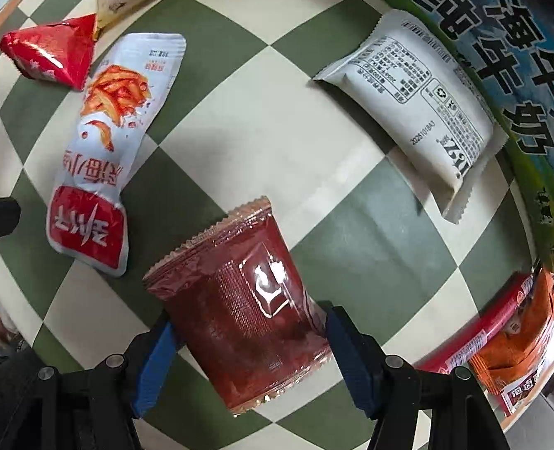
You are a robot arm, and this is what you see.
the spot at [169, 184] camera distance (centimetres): 9.8
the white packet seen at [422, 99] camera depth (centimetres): 9.5
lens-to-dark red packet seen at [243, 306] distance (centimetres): 9.4
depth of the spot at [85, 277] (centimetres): 10.1
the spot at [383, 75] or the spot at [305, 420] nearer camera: spot at [383, 75]
